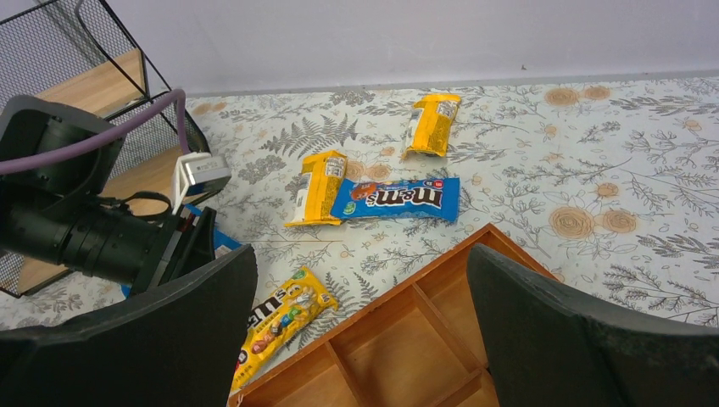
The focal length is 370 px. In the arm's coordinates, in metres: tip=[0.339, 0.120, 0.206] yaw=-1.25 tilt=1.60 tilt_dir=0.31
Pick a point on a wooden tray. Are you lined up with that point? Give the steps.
Wooden tray: pixel (400, 356)
Spot straight below the gripper: (426, 388)
Error right in the image ~ -0.020 m
Error up in the image ~ 0.027 m
Image right, in the arm's axes = (cos(yaw), sin(yaw)) = (cos(-1.25), sin(-1.25)) = (0.315, -0.949)
Image up, in the arm's axes = (-sin(yaw), cos(yaw)) = (0.949, 0.315)
Move = error right * image right + error up * image up = -0.020 * (0.315, -0.949) + 0.027 * (0.949, 0.315) = (0.019, 0.027) m
Goal = tip + move = (0.339, 0.120) + (0.019, 0.027) = (0.358, 0.147) m
Distance to move = sqrt(0.019**2 + 0.027**2) = 0.033 m
Lined up (within 0.02 m)? 0.033 >= 0.02, so no
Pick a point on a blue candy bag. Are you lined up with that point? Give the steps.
Blue candy bag: pixel (426, 198)
Spot straight below the gripper: (426, 388)
Error right in the image ~ 0.023 m
Error up in the image ~ 0.179 m
Image right, in the arm's axes = (cos(yaw), sin(yaw)) = (cos(-1.25), sin(-1.25)) = (0.315, -0.949)
Image up, in the arm's axes = (-sin(yaw), cos(yaw)) = (0.949, 0.315)
Move = error right * image right + error up * image up = 0.023 * (0.315, -0.949) + 0.179 * (0.949, 0.315) = (0.177, 0.035) m
Goal = tip + move = (0.339, 0.120) + (0.177, 0.035) = (0.516, 0.155) m
Distance to move = sqrt(0.177**2 + 0.035**2) = 0.180 m
Lined up (within 0.02 m)? 0.180 >= 0.02, so no
